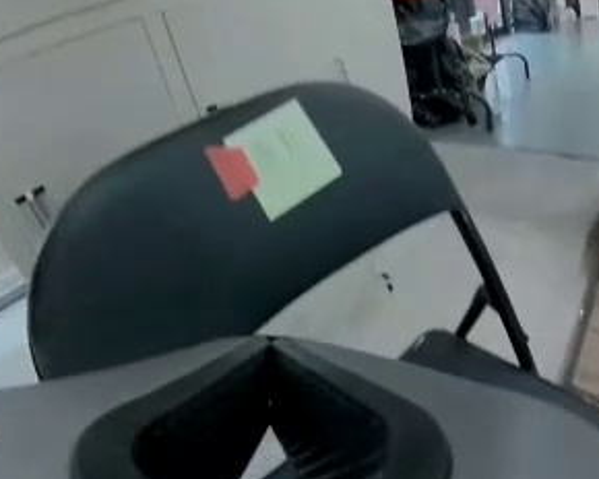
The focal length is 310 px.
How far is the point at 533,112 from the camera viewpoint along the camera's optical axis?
119.7 cm

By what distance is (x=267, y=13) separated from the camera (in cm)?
41.6

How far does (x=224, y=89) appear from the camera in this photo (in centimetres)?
41.4

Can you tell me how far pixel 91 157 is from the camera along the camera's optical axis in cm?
32.6

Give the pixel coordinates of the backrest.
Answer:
[224,221]

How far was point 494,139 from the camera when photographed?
1111mm

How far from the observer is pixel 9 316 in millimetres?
794

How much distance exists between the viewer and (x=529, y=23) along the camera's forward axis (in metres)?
3.247

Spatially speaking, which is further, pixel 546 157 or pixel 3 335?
pixel 546 157

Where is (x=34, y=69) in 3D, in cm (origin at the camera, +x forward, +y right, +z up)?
(24.4, -30.3, 18.5)

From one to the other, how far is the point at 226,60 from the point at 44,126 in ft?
0.883

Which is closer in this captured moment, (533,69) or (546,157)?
(546,157)

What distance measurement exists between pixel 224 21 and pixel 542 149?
1155 millimetres

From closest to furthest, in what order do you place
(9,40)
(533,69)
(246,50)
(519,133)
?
(9,40) < (246,50) < (519,133) < (533,69)

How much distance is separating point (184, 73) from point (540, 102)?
1717 millimetres

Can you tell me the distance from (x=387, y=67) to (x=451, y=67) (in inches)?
29.01

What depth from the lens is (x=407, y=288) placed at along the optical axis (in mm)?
905

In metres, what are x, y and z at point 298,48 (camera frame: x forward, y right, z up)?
(0.477, 0.003, 0.332)
